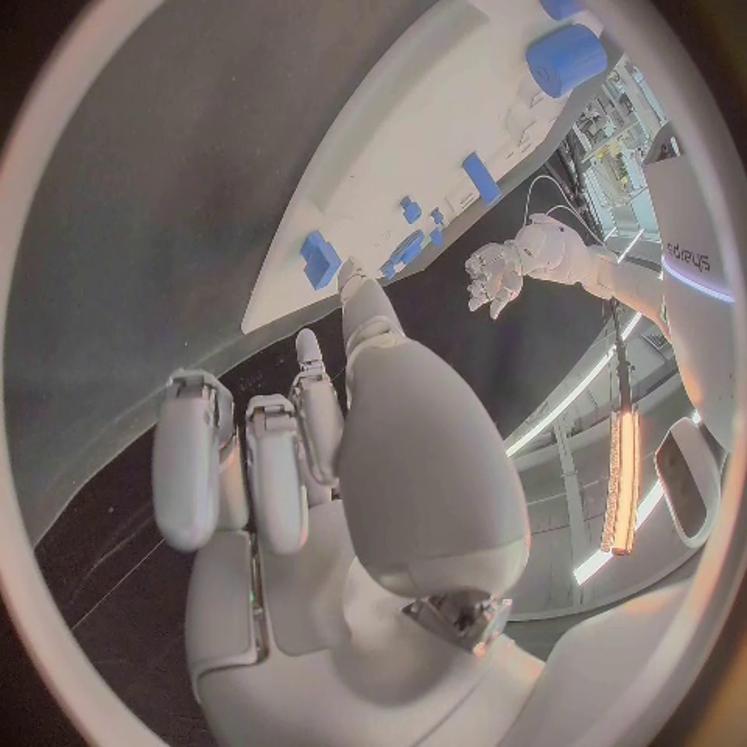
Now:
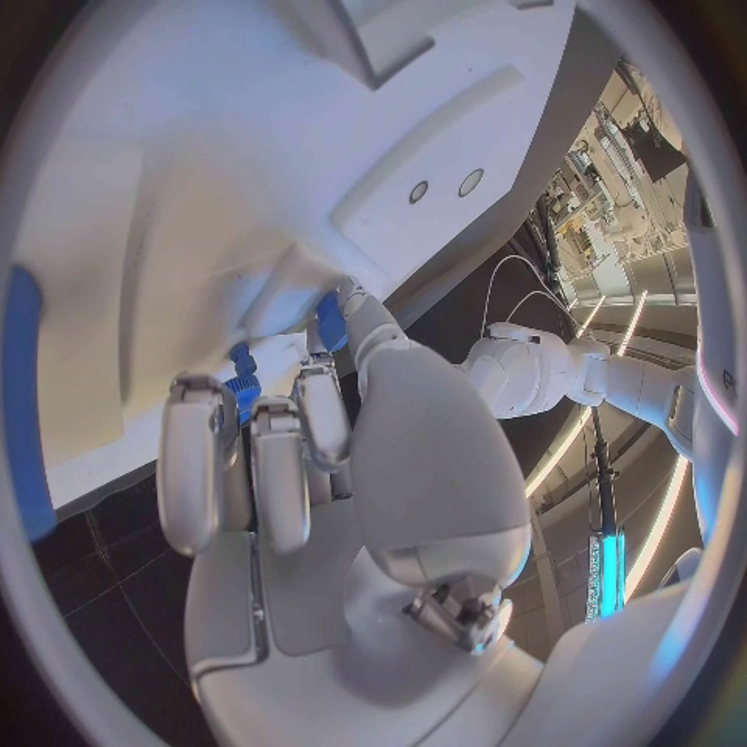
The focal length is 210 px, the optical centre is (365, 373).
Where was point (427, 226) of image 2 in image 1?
[505, 165]
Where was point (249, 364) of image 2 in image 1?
[441, 217]
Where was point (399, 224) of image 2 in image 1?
[499, 166]
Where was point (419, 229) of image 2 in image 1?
[502, 167]
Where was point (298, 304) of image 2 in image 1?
[463, 193]
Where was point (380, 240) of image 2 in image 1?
[492, 172]
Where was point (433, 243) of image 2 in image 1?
[503, 172]
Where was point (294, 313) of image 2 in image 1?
[459, 197]
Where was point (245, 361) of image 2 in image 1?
[439, 215]
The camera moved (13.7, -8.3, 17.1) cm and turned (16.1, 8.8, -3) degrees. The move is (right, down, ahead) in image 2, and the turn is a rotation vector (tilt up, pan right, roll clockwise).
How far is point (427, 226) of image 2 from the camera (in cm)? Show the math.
In image 1: (505, 165)
Lens distortion: too large to triangulate
Depth: about 13.1 cm
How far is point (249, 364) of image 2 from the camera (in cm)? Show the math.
In image 1: (441, 217)
Lens distortion: too large to triangulate
Depth: about 11.6 cm
